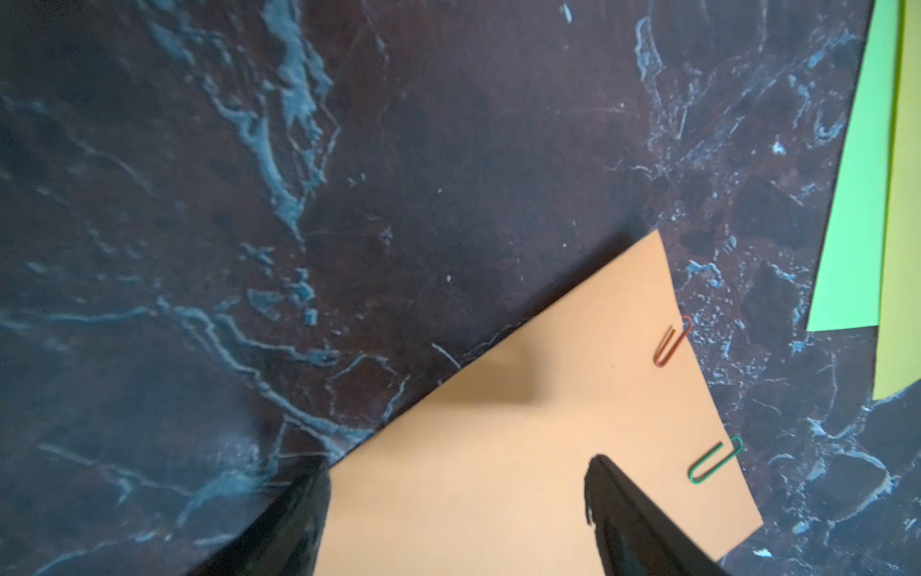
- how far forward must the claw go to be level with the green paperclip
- ~4.0 centimeters.
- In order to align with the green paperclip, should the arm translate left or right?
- Right.
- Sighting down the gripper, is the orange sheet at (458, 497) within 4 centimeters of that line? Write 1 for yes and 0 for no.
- 1
